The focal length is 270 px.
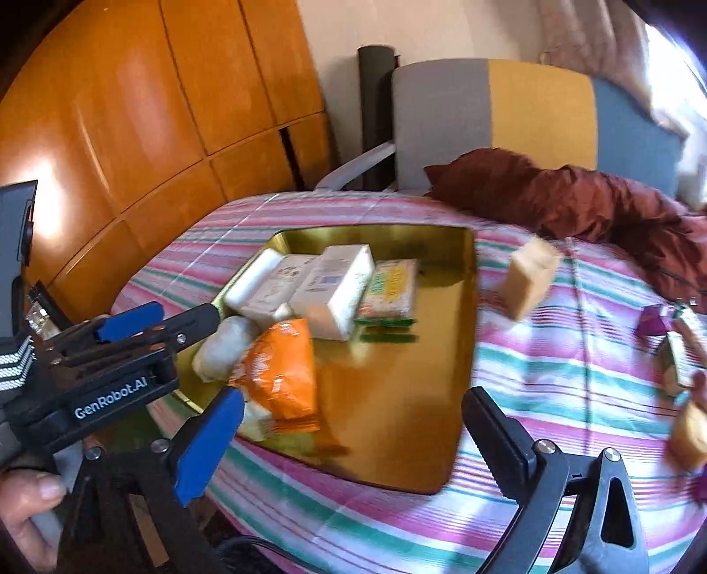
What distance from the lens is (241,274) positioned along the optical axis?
0.320 m

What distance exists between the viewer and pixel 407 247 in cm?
32.9

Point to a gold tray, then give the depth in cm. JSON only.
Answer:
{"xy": [411, 437], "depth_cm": 19.2}

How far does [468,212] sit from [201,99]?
979 mm

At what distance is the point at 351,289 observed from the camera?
266 millimetres

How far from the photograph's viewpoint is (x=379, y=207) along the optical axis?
0.471 metres

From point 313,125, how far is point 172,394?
1354mm

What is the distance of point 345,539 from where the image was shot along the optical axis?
5.50 inches

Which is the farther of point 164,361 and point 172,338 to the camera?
point 172,338

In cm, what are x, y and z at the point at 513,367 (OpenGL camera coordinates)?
(14.6, -5.3, -21.1)

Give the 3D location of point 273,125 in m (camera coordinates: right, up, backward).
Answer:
(-0.345, 0.808, -0.957)

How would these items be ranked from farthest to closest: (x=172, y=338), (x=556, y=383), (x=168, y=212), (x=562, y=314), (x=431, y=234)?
(x=168, y=212) > (x=431, y=234) > (x=562, y=314) > (x=556, y=383) > (x=172, y=338)

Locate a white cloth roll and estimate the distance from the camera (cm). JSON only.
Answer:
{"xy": [223, 349], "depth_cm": 24.4}

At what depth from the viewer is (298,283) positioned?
10.88 inches

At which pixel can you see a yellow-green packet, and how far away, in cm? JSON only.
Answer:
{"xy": [389, 292], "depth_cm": 27.2}

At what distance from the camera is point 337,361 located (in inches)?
10.17

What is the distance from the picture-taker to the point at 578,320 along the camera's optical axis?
0.218 metres

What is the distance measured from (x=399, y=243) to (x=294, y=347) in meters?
0.193

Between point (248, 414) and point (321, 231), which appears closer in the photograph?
point (248, 414)

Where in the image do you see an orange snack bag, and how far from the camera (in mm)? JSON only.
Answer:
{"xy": [283, 375], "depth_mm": 190}

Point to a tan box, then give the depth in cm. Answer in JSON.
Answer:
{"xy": [528, 283], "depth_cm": 21.1}

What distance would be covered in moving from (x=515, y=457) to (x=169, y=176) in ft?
3.375
